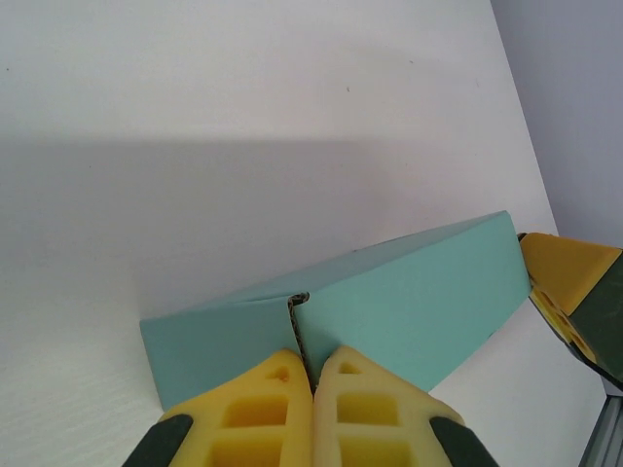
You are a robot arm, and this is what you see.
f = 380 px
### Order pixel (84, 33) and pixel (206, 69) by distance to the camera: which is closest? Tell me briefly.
It's pixel (84, 33).

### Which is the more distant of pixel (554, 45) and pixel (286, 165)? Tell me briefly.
Pixel (554, 45).

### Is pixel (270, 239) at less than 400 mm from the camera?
yes

